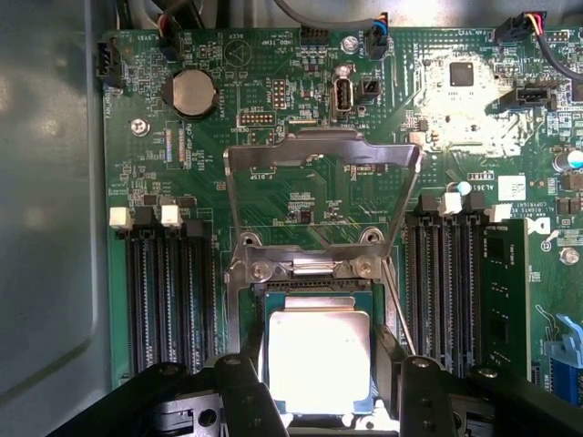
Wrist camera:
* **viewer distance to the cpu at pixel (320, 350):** 13.7 centimetres
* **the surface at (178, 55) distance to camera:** 15.9 centimetres
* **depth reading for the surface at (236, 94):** 16.1 centimetres
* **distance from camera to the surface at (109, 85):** 15.7 centimetres
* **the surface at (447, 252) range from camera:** 16.0 centimetres
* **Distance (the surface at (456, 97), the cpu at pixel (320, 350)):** 12.8 centimetres
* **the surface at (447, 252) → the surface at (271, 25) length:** 13.6 centimetres
